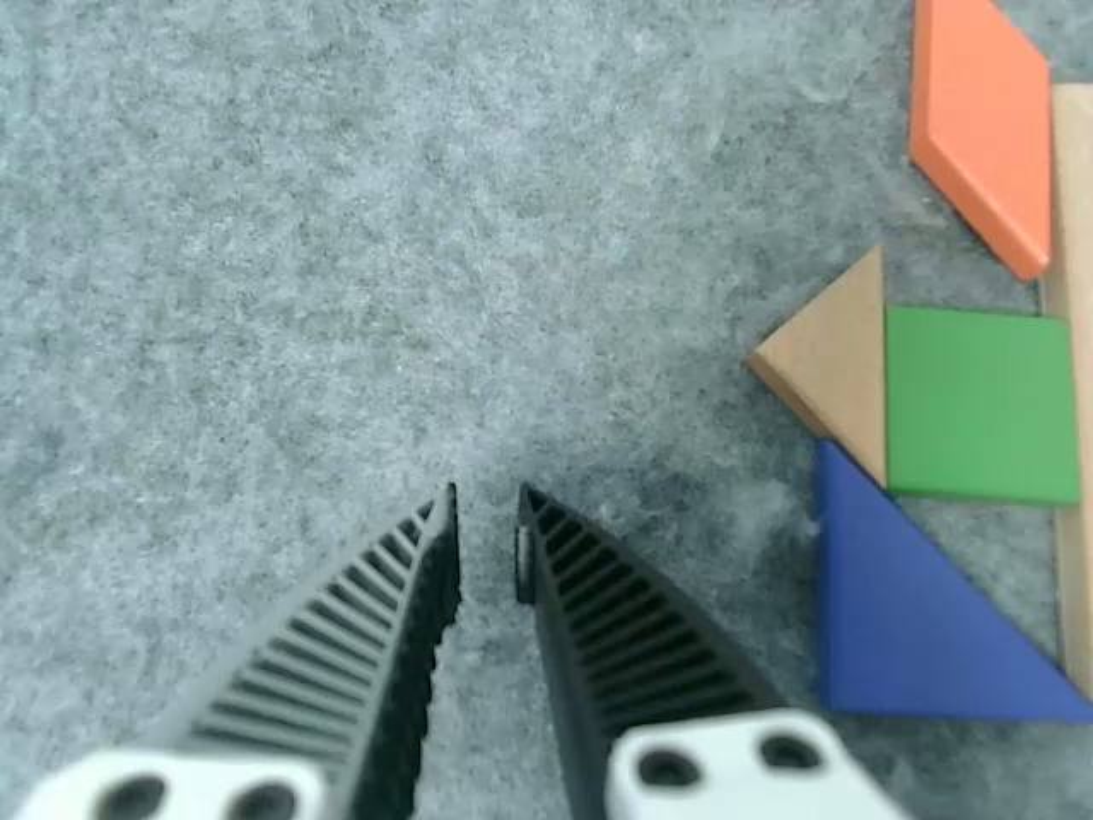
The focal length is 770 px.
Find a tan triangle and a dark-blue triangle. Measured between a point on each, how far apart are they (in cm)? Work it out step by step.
Tan triangle: pixel (822, 363), depth ≈ 14.6 cm
Dark-blue triangle: pixel (916, 644), depth ≈ 13.5 cm
Offset across the image ≈ 5.1 cm
Depth offset = 14.6 - 13.5 = 1.1 cm
Straight-line distance = √(offset across the image² + depth offset²) = √(5.1² + 1.1²) = 5.2 cm
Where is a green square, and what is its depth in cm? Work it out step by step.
Location: (981, 383)
Edge pixels: (887, 405), (1073, 405)
Span in the image = 1073 - 887 = 186 px
Physical span ≈ 3.4 cm
Distance = focal length × physical span / span in the image = 770 × 3.4 / 186 = 14.1 cm
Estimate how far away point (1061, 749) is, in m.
0.14
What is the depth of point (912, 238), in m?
0.16
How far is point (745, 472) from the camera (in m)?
0.15
